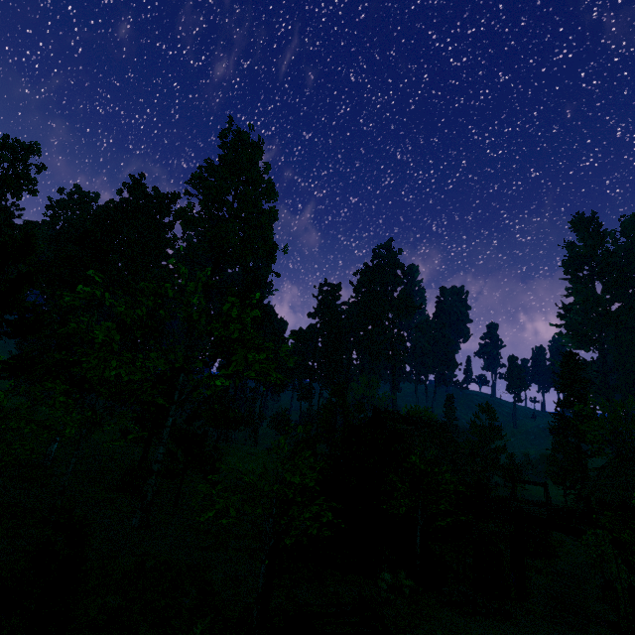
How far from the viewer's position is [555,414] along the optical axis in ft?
170

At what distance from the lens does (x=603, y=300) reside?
3073 inches

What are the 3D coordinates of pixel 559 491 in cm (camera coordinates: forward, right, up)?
(6081, 4627, -3335)

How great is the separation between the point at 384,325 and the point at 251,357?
59122mm

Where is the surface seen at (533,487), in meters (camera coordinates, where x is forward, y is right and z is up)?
(63.03, 42.84, -33.78)

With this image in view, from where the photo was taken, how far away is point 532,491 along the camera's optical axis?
193 feet

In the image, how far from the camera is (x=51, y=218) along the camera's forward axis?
184 feet

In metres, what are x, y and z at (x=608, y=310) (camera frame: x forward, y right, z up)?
(74.25, 68.10, 1.74)

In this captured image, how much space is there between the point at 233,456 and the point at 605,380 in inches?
3503

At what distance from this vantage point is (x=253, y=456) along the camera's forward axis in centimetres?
4228

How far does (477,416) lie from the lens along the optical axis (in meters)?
55.1

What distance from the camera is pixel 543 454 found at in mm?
71500

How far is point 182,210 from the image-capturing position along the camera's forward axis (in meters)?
47.7

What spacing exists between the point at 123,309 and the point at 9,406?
82.0 feet

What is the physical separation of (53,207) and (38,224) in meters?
32.3

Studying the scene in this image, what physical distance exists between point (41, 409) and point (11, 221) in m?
23.6

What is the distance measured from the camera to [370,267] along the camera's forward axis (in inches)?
3027
